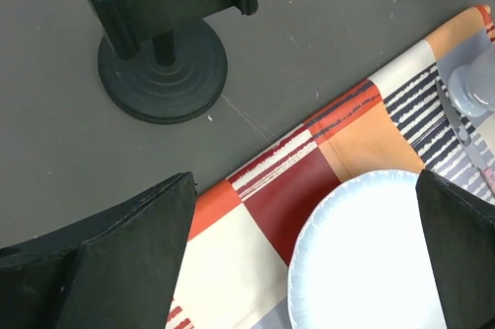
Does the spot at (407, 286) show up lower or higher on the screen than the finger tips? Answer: In the 2D image, the spot at (407, 286) appears lower than the finger tips.
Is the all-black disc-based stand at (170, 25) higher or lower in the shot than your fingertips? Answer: The all-black disc-based stand at (170, 25) is higher in the shot.
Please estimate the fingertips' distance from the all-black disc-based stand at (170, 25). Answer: Roughly 102 millimetres.
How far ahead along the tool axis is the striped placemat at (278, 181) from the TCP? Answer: Something like 116 millimetres.
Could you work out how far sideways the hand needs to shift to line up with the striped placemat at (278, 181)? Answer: I'd say 24 millimetres to the left.
